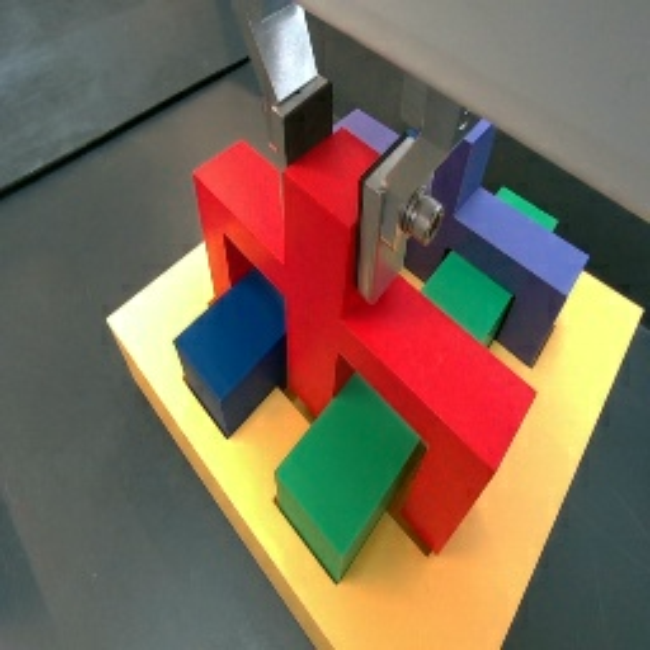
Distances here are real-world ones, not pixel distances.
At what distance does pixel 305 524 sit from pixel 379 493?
3.1cm

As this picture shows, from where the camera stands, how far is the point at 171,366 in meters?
0.218

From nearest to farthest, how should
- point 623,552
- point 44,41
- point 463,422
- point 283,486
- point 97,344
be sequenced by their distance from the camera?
point 463,422, point 283,486, point 623,552, point 97,344, point 44,41

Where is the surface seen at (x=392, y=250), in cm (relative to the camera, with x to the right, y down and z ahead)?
(2.2, -1.7, 11.9)

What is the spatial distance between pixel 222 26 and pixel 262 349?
41.5cm

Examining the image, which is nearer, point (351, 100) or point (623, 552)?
point (623, 552)

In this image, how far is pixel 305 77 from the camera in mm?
127

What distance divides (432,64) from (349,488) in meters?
0.121

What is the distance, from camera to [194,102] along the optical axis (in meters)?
0.454

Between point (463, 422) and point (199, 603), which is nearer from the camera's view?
point (463, 422)

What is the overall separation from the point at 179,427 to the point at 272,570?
72mm

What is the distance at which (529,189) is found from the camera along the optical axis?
33.1 centimetres

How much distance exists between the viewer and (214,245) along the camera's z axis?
201mm

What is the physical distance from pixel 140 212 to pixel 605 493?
1.288 feet

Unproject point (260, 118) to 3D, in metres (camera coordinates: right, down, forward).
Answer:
(-0.064, -0.173, 0.440)

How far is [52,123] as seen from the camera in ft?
1.267

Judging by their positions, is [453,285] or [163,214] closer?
[453,285]

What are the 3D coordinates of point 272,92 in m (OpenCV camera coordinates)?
(-0.014, -0.054, 0.121)

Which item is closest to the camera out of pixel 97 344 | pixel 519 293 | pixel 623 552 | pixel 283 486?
pixel 283 486

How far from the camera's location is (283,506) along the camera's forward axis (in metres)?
0.176

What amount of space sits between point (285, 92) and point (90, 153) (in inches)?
14.48

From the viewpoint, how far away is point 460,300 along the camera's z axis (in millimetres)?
206

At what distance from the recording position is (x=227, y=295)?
0.670ft
